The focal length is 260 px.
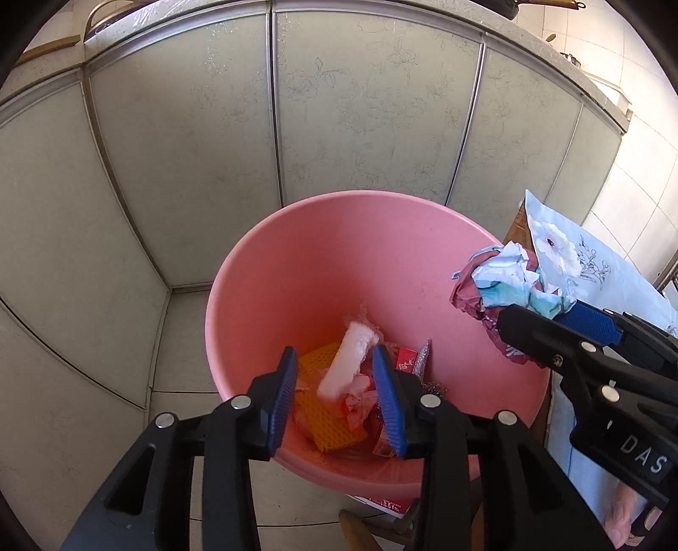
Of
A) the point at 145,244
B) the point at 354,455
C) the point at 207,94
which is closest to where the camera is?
the point at 354,455

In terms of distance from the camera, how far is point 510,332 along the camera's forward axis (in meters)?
0.099

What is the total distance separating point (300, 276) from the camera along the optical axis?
0.774 ft

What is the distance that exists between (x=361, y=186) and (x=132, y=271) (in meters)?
0.574

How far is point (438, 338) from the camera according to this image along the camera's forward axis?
27.1 cm

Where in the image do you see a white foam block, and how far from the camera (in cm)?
(348, 365), 25.0 cm

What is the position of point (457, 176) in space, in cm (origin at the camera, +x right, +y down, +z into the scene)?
(28.5, -26.3, 53.7)

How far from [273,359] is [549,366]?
19.6 cm

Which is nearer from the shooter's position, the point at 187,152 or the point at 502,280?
the point at 502,280

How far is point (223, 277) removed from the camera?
15.1 cm

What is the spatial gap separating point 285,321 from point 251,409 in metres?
0.170

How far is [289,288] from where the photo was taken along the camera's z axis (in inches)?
8.99

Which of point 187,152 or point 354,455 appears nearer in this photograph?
point 354,455

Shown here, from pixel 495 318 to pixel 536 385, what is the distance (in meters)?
0.061

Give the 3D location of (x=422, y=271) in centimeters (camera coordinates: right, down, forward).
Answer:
(8.4, -1.6, 24.9)

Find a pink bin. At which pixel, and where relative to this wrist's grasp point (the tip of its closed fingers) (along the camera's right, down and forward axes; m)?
(297, 263), offset (-0.035, -0.055, 0.094)

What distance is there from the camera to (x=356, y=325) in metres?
0.293

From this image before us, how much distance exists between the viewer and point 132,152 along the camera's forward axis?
0.354m

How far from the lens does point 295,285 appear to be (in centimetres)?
23.6
